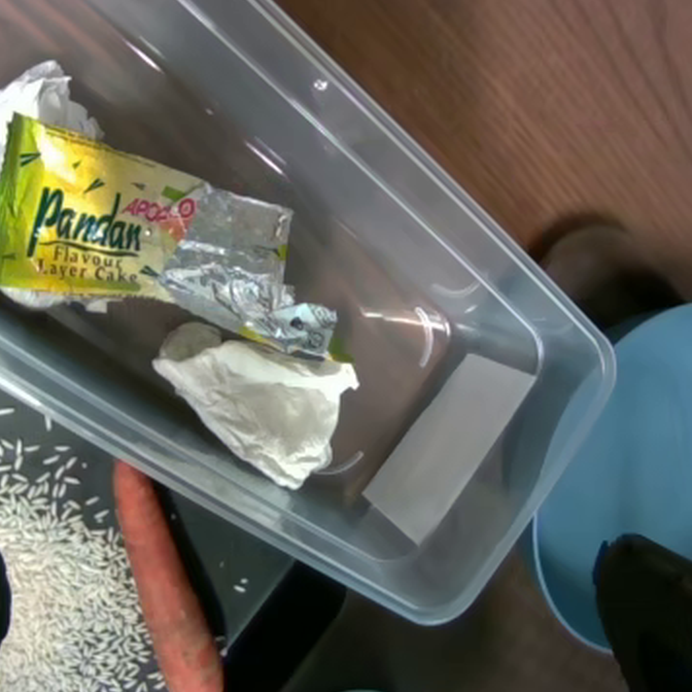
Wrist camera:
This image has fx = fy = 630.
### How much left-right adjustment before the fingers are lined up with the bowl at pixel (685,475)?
Right by 25 cm.

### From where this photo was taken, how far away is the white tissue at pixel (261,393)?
26 cm.

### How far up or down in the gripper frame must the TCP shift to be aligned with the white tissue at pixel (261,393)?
Down by 6 cm.

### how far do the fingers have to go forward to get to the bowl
26 cm.

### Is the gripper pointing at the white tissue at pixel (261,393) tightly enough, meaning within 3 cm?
No.

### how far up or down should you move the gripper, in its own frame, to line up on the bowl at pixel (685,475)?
Down by 18 cm.

